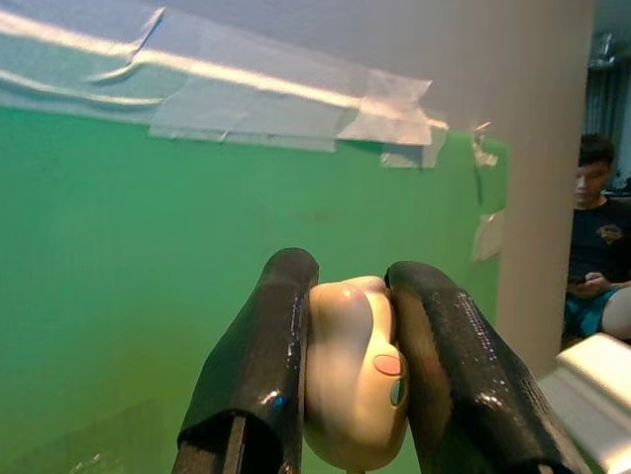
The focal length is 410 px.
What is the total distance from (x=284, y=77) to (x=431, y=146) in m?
0.159

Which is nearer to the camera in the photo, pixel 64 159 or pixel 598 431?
pixel 598 431

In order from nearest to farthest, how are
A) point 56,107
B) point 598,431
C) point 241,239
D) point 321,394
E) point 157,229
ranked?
point 321,394 < point 598,431 < point 56,107 < point 157,229 < point 241,239

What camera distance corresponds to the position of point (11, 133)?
12.7 cm

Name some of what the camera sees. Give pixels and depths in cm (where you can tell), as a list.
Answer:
- cream-coloured fob (355, 367): 7.0 cm
- seated person (597, 238)

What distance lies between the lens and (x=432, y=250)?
34.4 cm

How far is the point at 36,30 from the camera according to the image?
13.0 centimetres

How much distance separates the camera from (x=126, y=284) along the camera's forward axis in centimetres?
15.9

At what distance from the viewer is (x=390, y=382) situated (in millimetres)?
69

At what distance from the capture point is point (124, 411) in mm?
163

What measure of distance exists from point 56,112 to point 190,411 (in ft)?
0.403

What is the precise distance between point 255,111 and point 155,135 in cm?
5.3

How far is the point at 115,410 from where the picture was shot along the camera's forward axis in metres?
0.160

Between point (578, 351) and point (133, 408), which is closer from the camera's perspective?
point (578, 351)

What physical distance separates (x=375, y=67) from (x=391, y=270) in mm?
211

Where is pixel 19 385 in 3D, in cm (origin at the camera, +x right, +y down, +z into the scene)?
(-10.1, 5.1, 13.7)

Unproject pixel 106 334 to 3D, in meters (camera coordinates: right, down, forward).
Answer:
(-0.081, 0.038, 0.155)

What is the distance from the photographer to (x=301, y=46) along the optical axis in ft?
0.711
